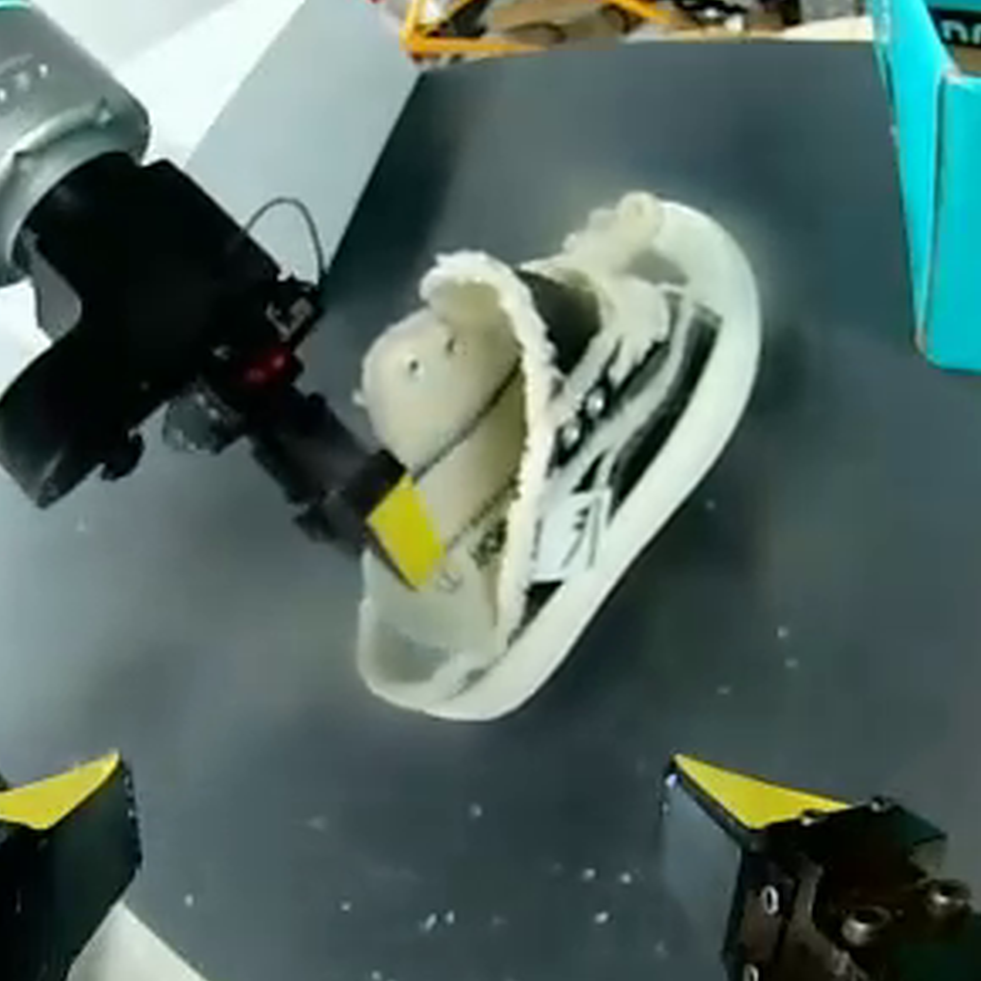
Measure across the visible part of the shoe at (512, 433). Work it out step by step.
Physical size ≈ 13.5 cm
Opposite edges: (384, 335), (650, 539)
Size in the image = √((650 − 384)² + (539 − 335)²) = 335 px
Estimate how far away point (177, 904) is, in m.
0.34
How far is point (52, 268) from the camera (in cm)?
20.0
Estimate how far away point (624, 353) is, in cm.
25.3
